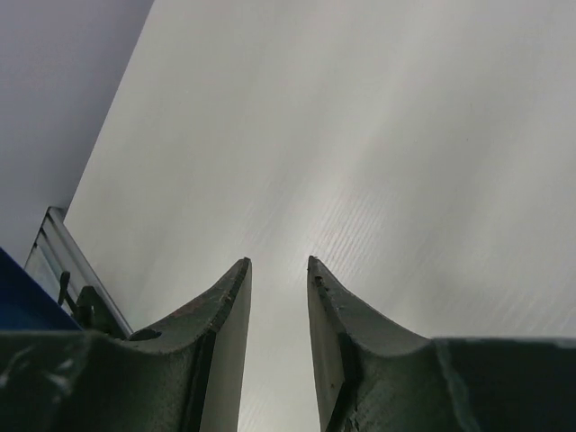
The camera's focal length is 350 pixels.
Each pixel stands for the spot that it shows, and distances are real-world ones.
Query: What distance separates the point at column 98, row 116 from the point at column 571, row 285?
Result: Roughly 25.6 inches.
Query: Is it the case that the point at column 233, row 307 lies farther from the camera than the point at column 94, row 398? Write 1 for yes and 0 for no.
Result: 1
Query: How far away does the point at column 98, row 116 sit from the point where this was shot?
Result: Roughly 23.1 inches.
